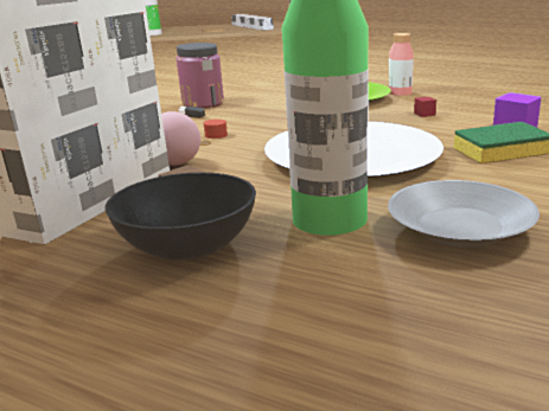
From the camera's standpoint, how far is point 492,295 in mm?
441

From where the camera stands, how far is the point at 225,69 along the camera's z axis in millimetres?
1388

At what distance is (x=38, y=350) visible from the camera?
0.425m

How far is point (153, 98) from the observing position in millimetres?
695

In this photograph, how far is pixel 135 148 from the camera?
678 mm

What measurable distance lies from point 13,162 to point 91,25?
6.05 inches

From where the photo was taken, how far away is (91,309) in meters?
0.468

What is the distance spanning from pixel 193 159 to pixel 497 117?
0.435 m

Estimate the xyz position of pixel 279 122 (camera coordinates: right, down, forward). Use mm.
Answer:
(10, -131, 941)

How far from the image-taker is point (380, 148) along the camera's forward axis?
0.781 metres

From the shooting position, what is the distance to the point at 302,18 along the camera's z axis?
0.492 m

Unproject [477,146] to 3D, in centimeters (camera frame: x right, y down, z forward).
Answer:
(25.7, -7.5, 72.0)

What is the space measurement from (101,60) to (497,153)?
1.535ft

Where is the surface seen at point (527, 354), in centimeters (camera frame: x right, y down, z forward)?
(16.9, 10.0, 37.3)

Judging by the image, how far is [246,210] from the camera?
51.3 cm
